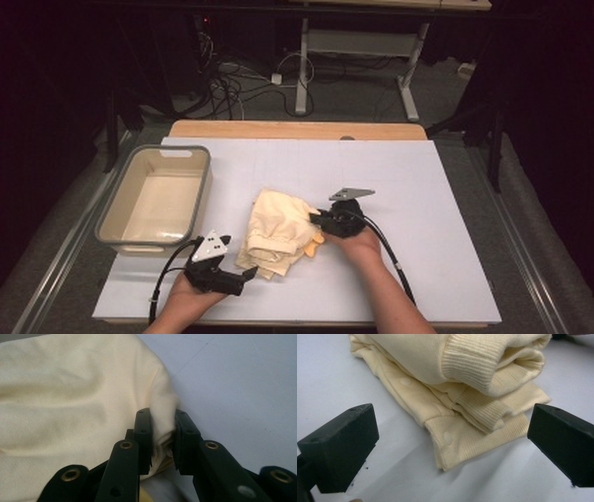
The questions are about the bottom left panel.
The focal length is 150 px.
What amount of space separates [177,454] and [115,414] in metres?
0.07

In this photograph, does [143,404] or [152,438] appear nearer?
[152,438]

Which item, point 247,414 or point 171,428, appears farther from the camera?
point 247,414

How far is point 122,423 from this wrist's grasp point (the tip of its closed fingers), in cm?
3.0

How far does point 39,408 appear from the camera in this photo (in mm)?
149

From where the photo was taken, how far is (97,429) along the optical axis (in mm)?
121

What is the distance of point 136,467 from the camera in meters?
0.06

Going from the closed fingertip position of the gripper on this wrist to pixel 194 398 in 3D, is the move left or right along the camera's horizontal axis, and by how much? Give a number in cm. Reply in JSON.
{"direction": "right", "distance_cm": 3.2}

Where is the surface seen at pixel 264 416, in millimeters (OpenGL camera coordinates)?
(85, 1, -110)

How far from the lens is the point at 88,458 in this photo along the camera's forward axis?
0.10m

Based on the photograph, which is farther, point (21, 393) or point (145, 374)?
point (21, 393)

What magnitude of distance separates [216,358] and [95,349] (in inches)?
5.35

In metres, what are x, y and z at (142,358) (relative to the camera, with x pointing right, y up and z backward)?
(-0.005, 0.055, -0.142)

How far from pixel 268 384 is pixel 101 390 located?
151 mm

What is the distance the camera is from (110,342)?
175 mm

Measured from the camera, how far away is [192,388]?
0.14 m

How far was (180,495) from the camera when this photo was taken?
93mm

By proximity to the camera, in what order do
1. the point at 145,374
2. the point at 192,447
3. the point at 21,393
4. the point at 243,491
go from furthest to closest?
the point at 21,393
the point at 145,374
the point at 192,447
the point at 243,491

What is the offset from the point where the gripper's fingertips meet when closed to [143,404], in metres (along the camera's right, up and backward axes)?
(-0.012, 0.017, -0.007)

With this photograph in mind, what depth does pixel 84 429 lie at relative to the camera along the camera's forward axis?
4.87 inches

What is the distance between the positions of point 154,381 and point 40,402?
123mm

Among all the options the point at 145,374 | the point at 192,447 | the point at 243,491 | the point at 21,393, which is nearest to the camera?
the point at 243,491

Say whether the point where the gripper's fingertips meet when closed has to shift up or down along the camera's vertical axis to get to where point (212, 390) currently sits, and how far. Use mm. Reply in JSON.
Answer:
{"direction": "up", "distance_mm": 31}

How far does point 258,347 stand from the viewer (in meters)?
0.15

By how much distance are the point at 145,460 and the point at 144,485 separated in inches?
1.29

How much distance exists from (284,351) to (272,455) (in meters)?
0.11

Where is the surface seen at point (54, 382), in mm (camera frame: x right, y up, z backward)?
(-100, 39, -163)
